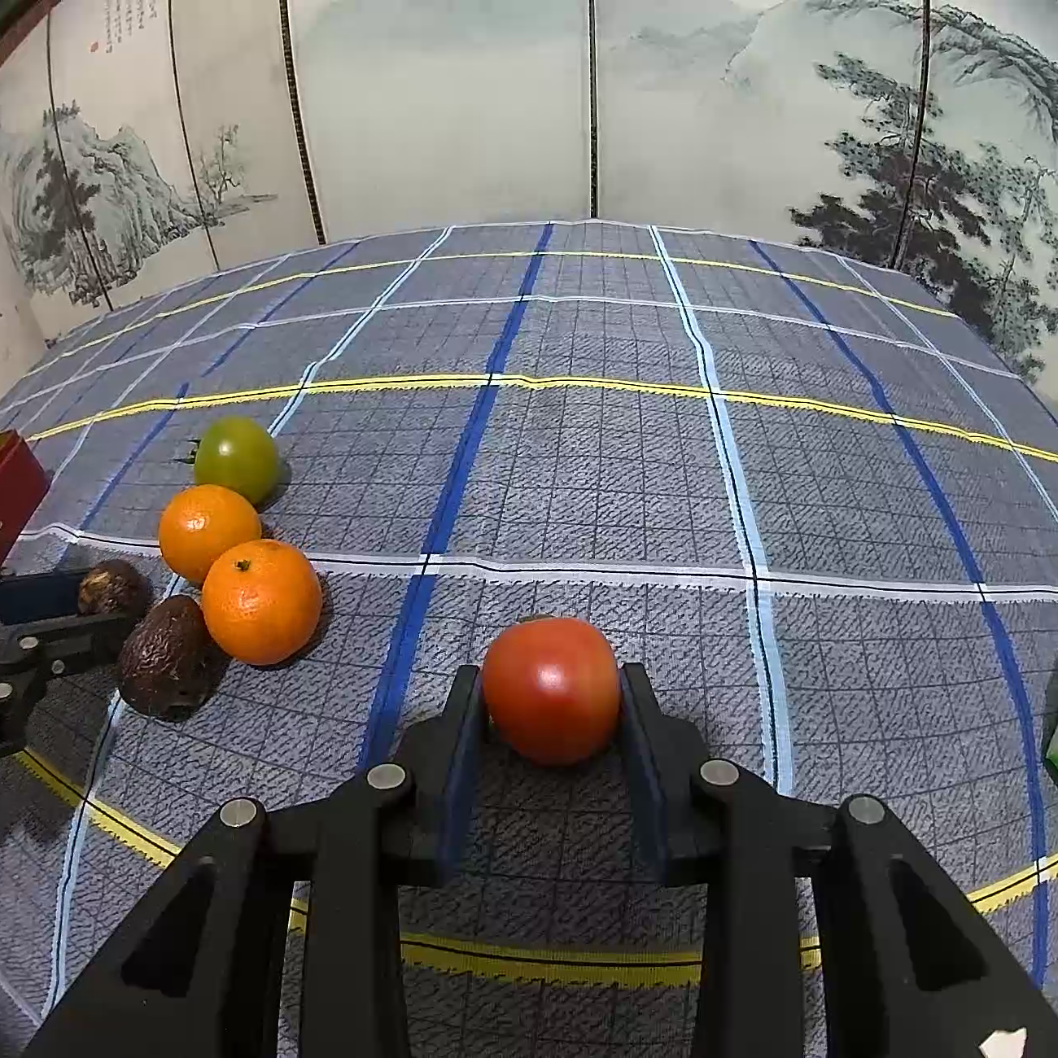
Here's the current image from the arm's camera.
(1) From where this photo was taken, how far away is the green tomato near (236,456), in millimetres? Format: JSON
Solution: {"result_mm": 158}
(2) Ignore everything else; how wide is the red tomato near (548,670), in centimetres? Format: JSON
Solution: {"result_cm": 2.9}
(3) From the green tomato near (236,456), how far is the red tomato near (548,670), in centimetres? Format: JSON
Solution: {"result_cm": 14.3}
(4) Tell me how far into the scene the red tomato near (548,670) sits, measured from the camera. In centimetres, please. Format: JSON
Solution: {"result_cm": 10.2}
